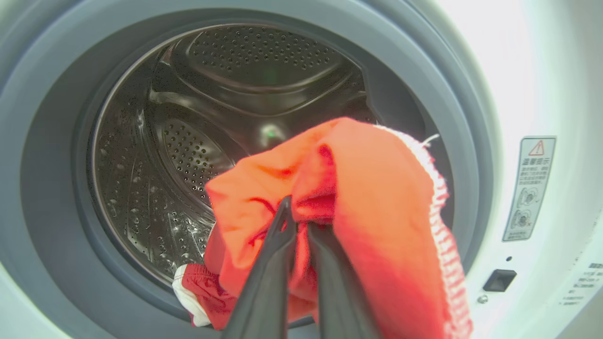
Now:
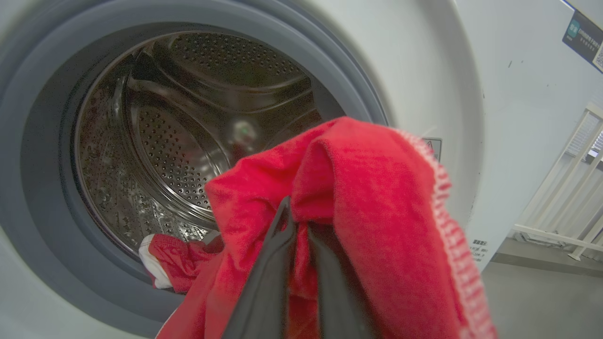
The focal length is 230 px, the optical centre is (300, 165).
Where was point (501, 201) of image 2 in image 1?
out of view
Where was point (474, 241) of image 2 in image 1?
[590, 265]
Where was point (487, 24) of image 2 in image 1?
out of view
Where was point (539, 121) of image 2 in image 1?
out of view
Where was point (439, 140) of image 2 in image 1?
[553, 138]
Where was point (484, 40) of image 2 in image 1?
out of view
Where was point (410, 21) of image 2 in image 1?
out of view
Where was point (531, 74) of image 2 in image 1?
out of view
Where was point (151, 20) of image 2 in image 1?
[154, 19]
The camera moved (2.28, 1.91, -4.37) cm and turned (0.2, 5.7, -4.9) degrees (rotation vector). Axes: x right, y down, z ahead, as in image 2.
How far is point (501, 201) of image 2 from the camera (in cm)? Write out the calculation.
In image 1: out of view, so can't triangulate
Depth: about 20.5 cm
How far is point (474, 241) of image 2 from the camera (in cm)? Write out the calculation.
In image 1: (590, 265)
Lens distortion: too large to triangulate
Depth: about 22.0 cm
